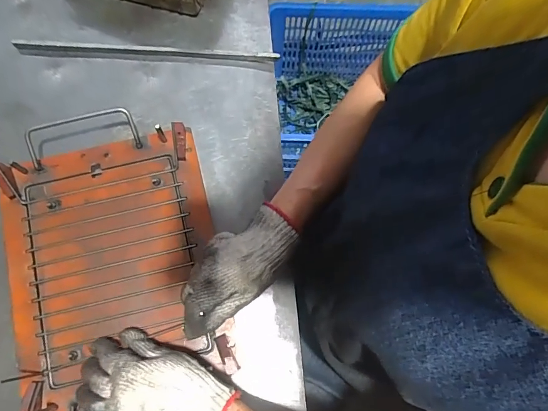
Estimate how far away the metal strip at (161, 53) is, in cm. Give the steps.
Edges: (14, 48), (279, 58)
Actual span ≈ 36.4 cm
Span in the image = √((279 − 14)² + (58 − 48)²) = 265 px
Focal length ≈ 370 px
Depth = focal length × actual span / span in the image = 370 × 36.4 / 265 = 50.8 cm
